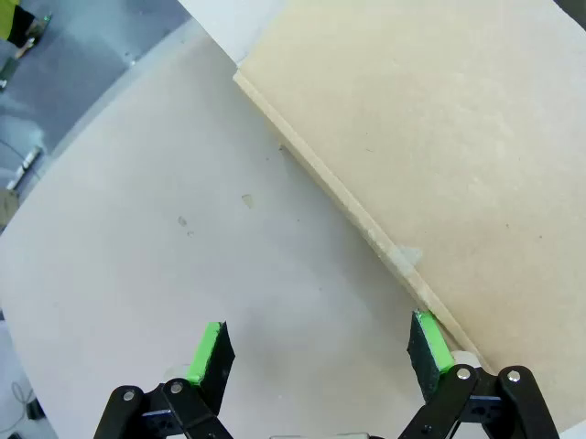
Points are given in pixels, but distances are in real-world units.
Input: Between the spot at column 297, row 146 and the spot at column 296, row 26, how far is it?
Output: 5.8 centimeters
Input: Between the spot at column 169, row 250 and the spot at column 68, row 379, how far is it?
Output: 20.3 centimeters
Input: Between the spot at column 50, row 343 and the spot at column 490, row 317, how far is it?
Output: 40.0 centimeters
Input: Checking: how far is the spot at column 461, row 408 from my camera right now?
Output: 7.1 centimeters
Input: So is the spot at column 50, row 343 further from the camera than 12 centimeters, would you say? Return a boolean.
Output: true
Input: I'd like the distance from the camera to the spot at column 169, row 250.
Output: 26.5 centimeters
